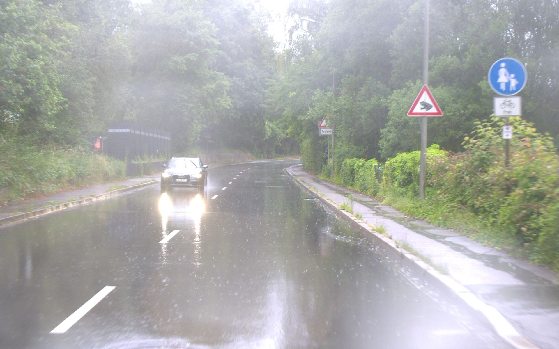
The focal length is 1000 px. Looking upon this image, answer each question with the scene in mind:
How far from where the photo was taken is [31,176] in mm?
30440

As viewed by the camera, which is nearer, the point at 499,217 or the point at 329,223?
the point at 499,217

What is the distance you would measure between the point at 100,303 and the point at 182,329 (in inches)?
70.2

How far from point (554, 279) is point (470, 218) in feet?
18.7

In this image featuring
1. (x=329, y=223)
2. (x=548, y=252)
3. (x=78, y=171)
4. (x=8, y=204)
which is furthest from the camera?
(x=329, y=223)

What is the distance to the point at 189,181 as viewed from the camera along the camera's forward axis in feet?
142

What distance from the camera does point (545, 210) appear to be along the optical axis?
13.3 m

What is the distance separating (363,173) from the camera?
42390 mm

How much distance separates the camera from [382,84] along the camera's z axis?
144 feet

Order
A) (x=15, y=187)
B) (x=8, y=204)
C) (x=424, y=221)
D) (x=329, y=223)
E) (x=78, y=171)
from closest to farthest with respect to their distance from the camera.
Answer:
(x=424, y=221) < (x=8, y=204) < (x=15, y=187) < (x=78, y=171) < (x=329, y=223)

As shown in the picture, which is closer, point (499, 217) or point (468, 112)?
point (499, 217)

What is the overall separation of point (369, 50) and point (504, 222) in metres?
29.9

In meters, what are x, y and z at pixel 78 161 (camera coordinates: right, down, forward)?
(-7.90, -0.36, 39.62)

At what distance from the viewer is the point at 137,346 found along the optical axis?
810 cm

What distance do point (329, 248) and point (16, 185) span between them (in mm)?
26678

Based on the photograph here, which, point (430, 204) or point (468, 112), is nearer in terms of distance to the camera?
point (430, 204)

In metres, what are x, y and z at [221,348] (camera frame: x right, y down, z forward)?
(-0.46, 1.43, 8.11)

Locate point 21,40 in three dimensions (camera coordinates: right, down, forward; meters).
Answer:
(-6.80, -3.43, 26.49)

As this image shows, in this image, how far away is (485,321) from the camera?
9.31m

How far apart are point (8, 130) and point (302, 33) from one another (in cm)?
3715

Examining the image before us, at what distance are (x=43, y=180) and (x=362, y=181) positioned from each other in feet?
51.0

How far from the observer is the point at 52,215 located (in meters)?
25.0

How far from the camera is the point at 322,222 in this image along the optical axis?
63.7 meters
